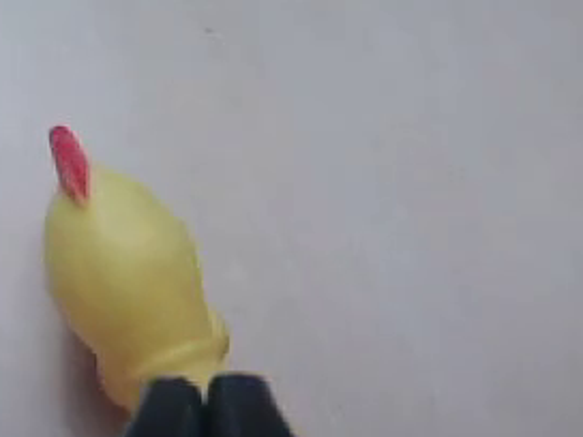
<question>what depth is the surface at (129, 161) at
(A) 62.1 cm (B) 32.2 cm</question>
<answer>(B) 32.2 cm</answer>
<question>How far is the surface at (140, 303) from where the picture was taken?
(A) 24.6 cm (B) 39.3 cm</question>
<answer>(A) 24.6 cm</answer>
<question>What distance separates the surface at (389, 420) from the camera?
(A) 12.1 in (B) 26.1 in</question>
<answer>(A) 12.1 in</answer>
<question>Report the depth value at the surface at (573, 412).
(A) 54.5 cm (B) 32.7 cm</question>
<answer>(B) 32.7 cm</answer>
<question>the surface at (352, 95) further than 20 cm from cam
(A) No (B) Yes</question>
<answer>(B) Yes</answer>
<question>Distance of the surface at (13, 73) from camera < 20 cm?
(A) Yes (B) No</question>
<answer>(B) No</answer>
